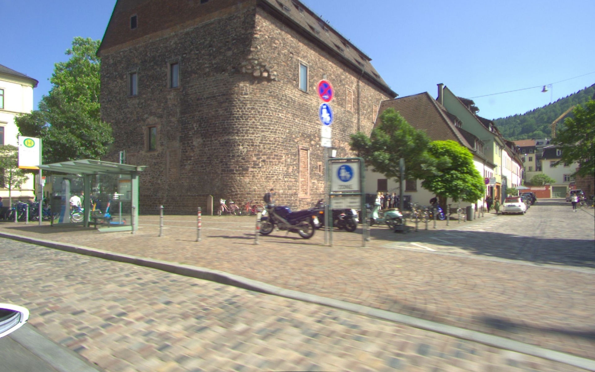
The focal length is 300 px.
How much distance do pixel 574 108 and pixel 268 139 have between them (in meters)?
47.2

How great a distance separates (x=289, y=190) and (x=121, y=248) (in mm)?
16334

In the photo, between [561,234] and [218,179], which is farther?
[218,179]

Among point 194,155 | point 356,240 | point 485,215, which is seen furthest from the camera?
point 485,215

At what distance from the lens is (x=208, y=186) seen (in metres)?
22.4

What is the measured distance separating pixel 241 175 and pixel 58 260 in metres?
14.9

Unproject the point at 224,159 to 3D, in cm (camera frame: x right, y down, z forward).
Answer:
(-525, -222, 2173)

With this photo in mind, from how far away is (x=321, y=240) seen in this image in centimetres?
890

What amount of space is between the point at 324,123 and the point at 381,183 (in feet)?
79.7

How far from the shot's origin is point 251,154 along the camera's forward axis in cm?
2143

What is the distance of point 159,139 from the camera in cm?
2474

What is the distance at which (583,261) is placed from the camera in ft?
22.8

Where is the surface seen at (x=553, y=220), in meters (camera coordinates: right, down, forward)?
(19.13, 2.04, 22.72)

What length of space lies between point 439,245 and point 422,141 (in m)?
7.57

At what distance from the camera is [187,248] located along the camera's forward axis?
23.7 ft

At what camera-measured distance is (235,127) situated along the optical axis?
21.5 metres

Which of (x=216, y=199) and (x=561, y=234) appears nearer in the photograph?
(x=561, y=234)

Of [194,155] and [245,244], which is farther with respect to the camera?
[194,155]

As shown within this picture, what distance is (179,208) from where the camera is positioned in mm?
23619

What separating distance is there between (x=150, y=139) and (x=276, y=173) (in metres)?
11.6

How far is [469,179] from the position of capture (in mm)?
20645

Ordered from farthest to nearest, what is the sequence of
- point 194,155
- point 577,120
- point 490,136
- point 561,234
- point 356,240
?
1. point 577,120
2. point 490,136
3. point 194,155
4. point 561,234
5. point 356,240

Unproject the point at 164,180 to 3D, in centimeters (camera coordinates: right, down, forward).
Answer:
(-1072, -89, 2440)
